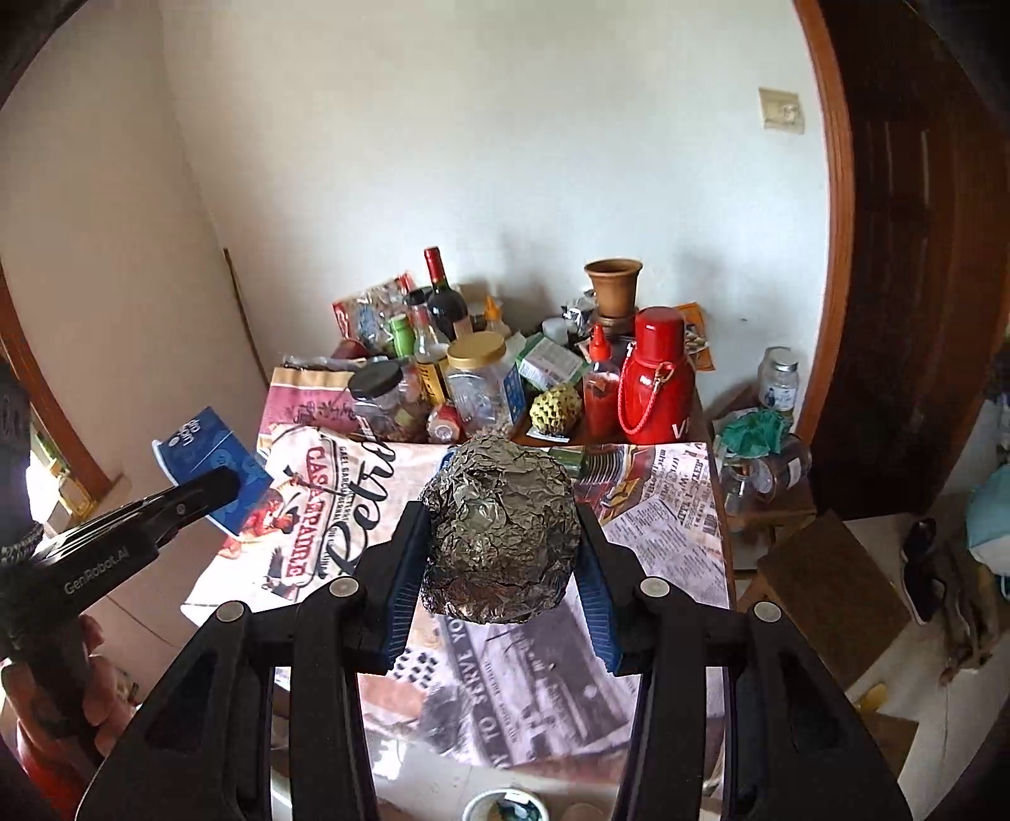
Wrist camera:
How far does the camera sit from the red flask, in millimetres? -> 429
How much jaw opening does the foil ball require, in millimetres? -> 40
